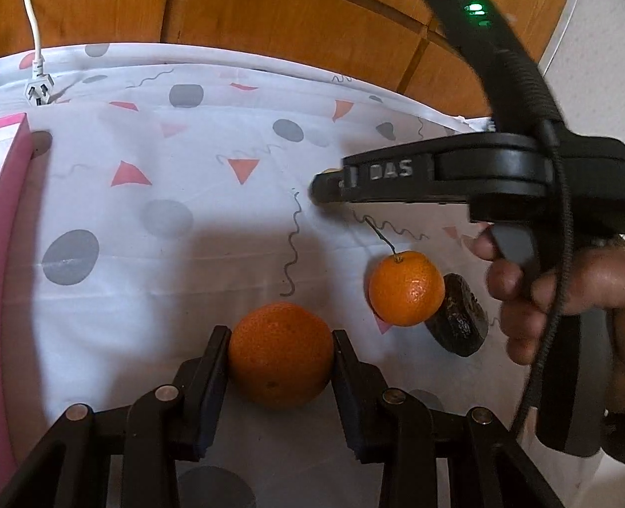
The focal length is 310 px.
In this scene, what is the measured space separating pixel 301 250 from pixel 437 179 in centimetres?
9.6

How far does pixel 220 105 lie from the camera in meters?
0.25

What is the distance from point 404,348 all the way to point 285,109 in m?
0.24

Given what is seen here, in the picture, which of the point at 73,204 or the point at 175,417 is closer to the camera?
the point at 175,417

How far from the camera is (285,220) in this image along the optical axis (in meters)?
0.18

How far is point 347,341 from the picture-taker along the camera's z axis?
0.354 ft

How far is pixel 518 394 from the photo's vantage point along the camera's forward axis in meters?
0.16

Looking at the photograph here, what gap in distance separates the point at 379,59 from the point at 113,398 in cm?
52.7

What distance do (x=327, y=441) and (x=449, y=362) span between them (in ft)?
0.30

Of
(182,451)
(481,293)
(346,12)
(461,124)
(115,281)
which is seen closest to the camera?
(182,451)

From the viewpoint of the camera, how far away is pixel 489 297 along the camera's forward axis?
0.22 metres

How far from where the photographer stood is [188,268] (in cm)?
13.4

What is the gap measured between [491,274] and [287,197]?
136 millimetres

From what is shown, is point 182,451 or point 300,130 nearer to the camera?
point 182,451

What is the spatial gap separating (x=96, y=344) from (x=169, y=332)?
0.102 ft

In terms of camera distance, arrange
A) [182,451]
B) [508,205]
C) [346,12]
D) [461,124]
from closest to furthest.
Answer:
[182,451] < [508,205] < [346,12] < [461,124]

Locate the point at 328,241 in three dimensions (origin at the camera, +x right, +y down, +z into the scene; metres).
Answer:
(0.010, -0.008, 0.188)

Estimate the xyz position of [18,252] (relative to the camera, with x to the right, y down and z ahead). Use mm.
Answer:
(-139, -1, 95)

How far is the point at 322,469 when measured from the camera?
0.317 feet

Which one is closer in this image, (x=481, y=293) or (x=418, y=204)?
(x=481, y=293)

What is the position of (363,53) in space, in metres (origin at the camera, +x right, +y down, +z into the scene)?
(0.089, -0.311, 0.400)

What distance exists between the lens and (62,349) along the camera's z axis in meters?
0.08

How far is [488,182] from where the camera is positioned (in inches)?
3.19
